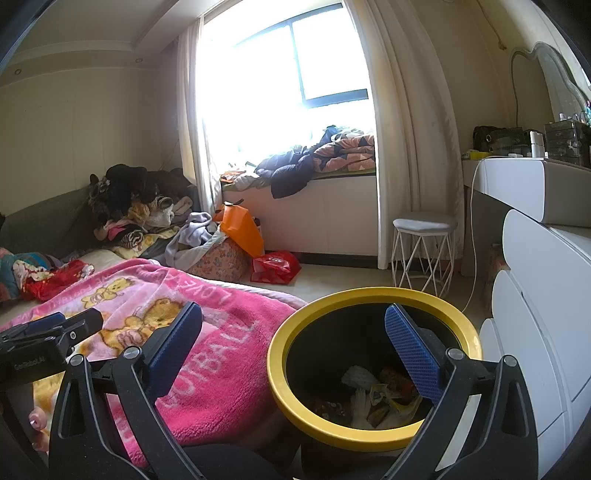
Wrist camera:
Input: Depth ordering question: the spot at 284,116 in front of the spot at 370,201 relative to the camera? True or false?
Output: false
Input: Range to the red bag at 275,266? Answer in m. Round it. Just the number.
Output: 1.6
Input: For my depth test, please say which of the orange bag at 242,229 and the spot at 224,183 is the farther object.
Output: spot at 224,183
